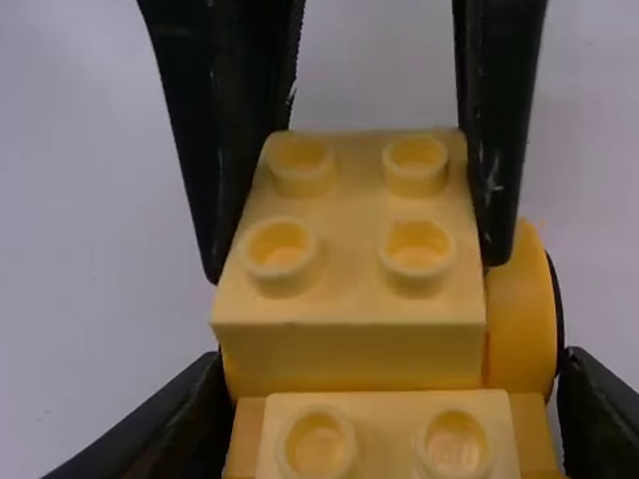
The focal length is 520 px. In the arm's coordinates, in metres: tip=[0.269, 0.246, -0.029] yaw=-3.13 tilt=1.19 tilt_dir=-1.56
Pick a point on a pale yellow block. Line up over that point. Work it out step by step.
Pale yellow block: at (436, 443)
Going straight down, the gripper lands at: (396, 381)
Gap right in the image ~ 0.006 m
Gap up in the image ~ -0.018 m
Image right, in the arm's axes = (cos(yaw), sin(yaw)) = (cos(-3.13), sin(-3.13)) = (-1.000, -0.012)
Image up, in the arm's axes = (-sin(yaw), cos(yaw)) = (0.012, -1.000)
Move = gap right * image right + gap up * image up = 0.006 * (-1.000, -0.012) + (-0.018) * (0.012, -1.000) = (-0.006, 0.018) m
New position = tip + move = (0.269, 0.246) + (-0.006, 0.018) = (0.263, 0.264) m
Length of the move = sqrt((-0.006)**2 + 0.018**2) = 0.019 m
Lined up before moving (within 0.02 m)? 0.019 < 0.02, so yes
